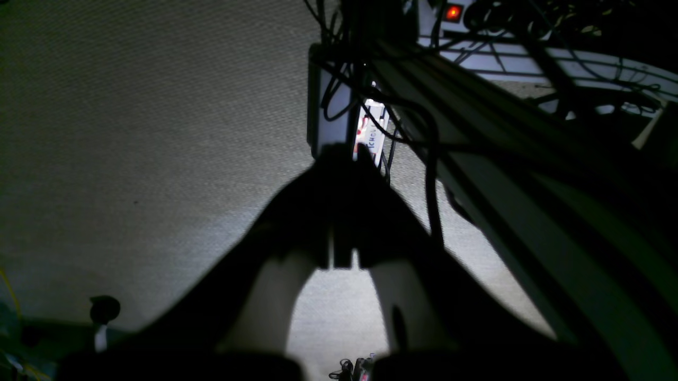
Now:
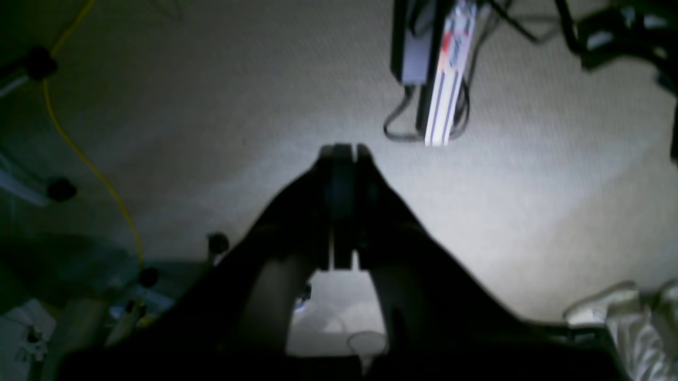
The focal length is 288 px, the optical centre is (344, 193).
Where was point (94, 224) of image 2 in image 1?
out of view
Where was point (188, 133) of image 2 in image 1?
[62, 190]
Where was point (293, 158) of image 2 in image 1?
[198, 221]
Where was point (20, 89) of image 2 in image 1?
out of view
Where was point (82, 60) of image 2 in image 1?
out of view
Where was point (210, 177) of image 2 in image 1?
[94, 238]
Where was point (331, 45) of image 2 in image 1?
[238, 110]
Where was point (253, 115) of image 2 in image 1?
[147, 175]
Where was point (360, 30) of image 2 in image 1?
[272, 99]
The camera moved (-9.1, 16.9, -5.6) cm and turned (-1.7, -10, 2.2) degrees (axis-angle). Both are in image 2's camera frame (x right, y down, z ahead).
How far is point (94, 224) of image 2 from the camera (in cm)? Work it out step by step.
Match in image 1: out of view, so can't triangulate
Depth by eye ≈ 105.9 cm
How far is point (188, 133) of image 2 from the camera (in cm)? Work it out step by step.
Match in image 1: (62, 190)
Lens distortion: small
Without the rotation = (62, 190) rotated by (1.7, 10, -2.2) degrees = (147, 191)
Disparity in y = 191 - 133 = 58 px
Pixels from centre = 191 - 193 = -2 px
Depth = (focal length · move down - pixels from centre · move ahead) / disparity = (288 · 16.9 - (-2) · (-5.6)) / 58 = (4867.2 - 11.2) / 58 = 4856 / 58 = 83.7 cm
